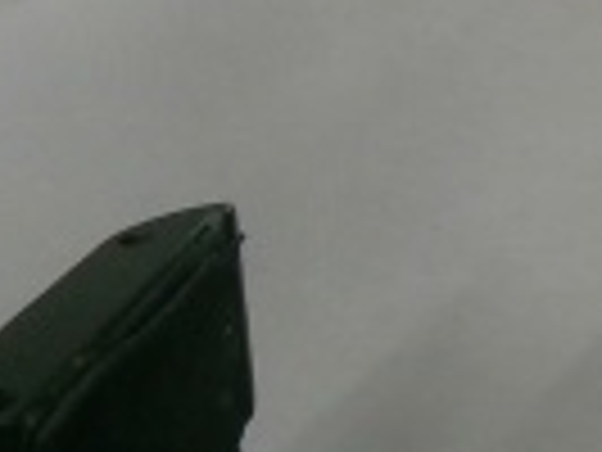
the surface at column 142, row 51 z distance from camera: 16.4 cm
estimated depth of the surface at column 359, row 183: 14.7 cm
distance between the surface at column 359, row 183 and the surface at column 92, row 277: 6.7 cm
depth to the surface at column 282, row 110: 15.5 cm
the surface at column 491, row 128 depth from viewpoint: 14.7 cm
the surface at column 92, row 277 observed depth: 8.6 cm
